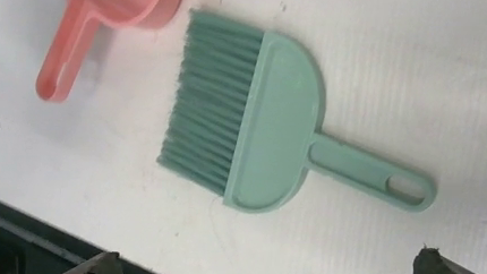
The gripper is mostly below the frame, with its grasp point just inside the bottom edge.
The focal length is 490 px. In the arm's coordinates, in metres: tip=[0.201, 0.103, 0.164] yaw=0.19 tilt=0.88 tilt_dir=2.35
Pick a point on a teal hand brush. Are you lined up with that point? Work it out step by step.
Teal hand brush: pixel (245, 142)
Going straight down, the gripper lands at: (421, 193)
Gap right in the image ≈ -0.123 m
Gap up in the image ≈ 0.025 m
Image right, in the arm's axes = (cos(yaw), sin(yaw)) = (cos(0.19), sin(0.19)) = (0.982, 0.189)
Image up, in the arm's axes = (-sin(yaw), cos(yaw)) = (-0.189, 0.982)
Move = gap right × image right + gap up × image up = -0.123 × (0.982, 0.189) + 0.025 × (-0.189, 0.982) = (-0.126, 0.001) m
New position = tip + move = (0.201, 0.103) + (-0.126, 0.001) = (0.075, 0.104) m
Distance to move = √((-0.126)² + 0.001²) = 0.126 m
Lined up (within 0.02 m)? 0.126 ≥ 0.02, so no
